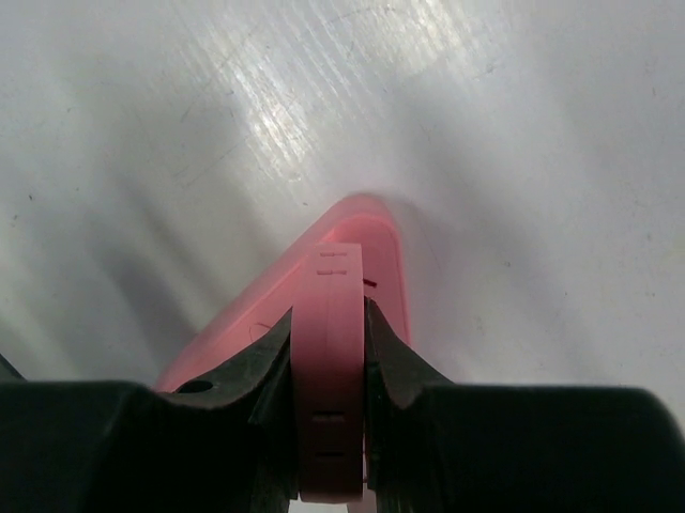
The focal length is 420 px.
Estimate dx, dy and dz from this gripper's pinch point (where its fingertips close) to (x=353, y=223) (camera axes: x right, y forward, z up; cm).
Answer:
(0.6, 0.0, 2.9)

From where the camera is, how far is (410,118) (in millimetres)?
157

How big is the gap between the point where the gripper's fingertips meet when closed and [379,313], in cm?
2.7

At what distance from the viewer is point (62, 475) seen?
0.097 feet

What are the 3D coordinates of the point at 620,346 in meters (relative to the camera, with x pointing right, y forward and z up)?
(0.117, 0.181, -0.040)

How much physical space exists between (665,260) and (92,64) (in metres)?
0.239

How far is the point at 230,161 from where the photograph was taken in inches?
6.78

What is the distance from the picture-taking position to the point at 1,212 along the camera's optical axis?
19.6 centimetres

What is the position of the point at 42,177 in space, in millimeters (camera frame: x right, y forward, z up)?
(-138, 186, 34)

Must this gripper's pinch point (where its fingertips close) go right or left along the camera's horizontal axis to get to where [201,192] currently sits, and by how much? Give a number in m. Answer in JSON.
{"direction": "left", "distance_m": 0.058}

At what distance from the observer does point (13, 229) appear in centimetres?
19.9

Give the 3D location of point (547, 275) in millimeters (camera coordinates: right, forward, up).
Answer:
(81, 173, -9)

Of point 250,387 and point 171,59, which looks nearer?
point 250,387

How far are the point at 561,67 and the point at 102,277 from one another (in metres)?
0.216

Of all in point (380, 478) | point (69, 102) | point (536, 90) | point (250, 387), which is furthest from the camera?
point (69, 102)

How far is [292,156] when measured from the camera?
0.168 metres

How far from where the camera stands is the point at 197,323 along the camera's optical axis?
0.205 metres

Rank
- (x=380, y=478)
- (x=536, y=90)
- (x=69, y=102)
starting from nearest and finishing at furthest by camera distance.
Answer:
1. (x=380, y=478)
2. (x=536, y=90)
3. (x=69, y=102)

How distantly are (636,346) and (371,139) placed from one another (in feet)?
0.472

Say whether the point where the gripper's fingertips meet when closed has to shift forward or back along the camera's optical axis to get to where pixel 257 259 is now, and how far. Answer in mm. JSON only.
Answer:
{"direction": "forward", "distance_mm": 38}

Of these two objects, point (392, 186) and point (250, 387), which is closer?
point (250, 387)

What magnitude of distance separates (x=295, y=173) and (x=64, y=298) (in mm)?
140

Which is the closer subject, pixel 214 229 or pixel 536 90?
pixel 536 90

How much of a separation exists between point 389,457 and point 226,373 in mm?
58

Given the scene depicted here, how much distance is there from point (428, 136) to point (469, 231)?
0.136 ft

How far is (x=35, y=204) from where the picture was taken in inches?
7.56

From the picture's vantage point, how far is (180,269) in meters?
0.195
